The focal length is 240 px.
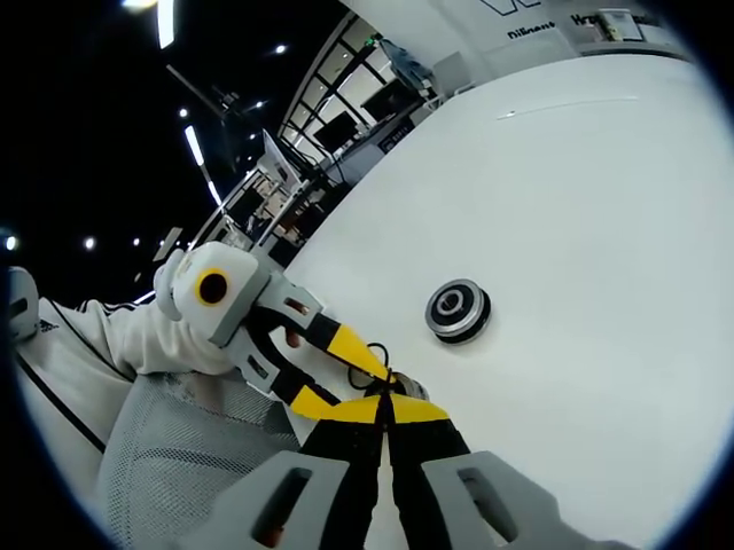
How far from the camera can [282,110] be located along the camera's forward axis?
375.1 centimetres

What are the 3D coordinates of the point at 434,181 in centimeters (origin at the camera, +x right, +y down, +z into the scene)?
(8.1, -15.0, 33.6)

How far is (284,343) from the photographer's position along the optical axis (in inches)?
13.02

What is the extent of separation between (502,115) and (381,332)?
45.5cm

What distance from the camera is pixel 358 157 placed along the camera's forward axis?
6.907 ft

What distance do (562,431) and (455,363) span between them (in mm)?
80

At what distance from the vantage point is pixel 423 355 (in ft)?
0.53

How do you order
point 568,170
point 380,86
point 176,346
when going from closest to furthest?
1. point 568,170
2. point 176,346
3. point 380,86

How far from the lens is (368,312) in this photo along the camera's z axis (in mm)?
239

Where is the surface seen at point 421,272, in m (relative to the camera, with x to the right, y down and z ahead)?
(0.038, -0.008, 0.223)

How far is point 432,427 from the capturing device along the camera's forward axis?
72 millimetres

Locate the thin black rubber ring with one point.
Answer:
(387, 350)

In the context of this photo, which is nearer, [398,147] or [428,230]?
[428,230]

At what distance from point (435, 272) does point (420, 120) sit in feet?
7.83

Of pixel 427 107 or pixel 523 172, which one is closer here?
pixel 523 172

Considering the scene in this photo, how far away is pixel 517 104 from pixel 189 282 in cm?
57.9

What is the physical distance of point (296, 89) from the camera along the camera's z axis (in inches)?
129.52

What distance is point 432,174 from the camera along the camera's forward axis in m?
0.36
